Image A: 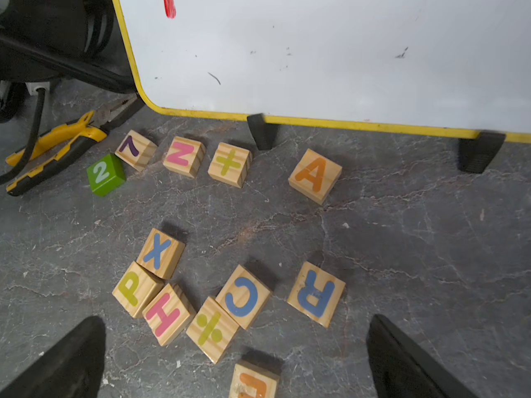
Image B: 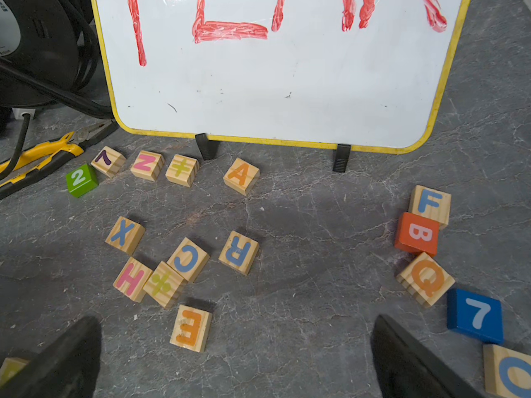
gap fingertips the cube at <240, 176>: 22.2 centimetres
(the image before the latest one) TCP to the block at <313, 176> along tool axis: 13.3 centimetres
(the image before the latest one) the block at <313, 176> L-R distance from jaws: right: 5.9 centimetres
